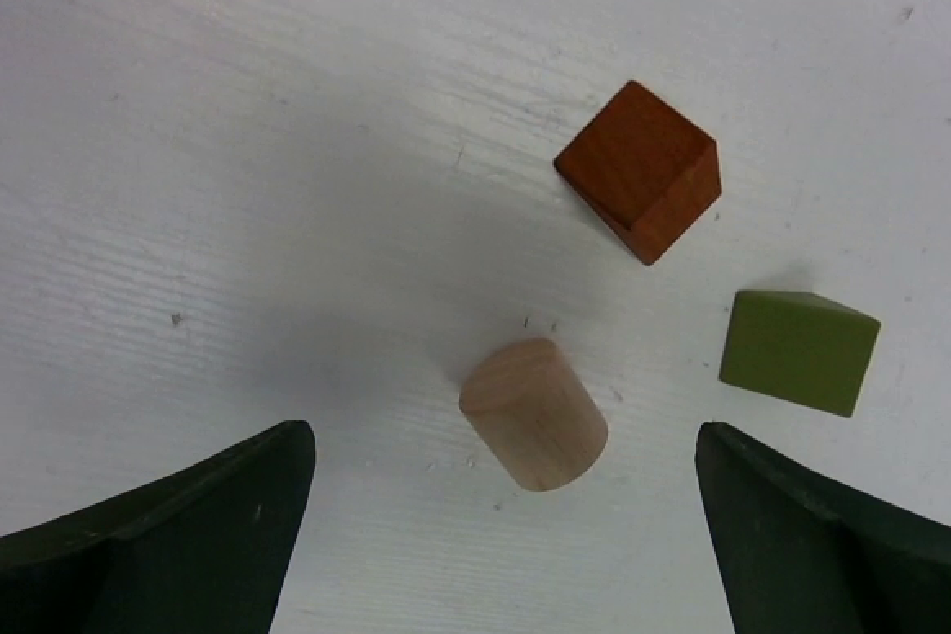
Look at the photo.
Q: Suppose the green block near (801, 347) gets packed so it sits right over the tan cylinder near (525, 402). In the photo, does the green block near (801, 347) move right or left?
A: left
Q: Would pushing the tan cylinder near (525, 402) toward the green block near (801, 347) send it rightward in this image?
A: yes
